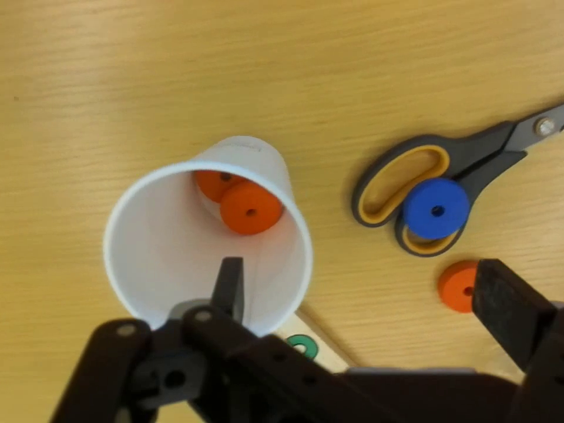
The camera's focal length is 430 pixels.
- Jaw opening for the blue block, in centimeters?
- 4 cm
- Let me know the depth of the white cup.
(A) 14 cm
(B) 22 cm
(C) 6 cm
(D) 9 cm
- (B) 22 cm
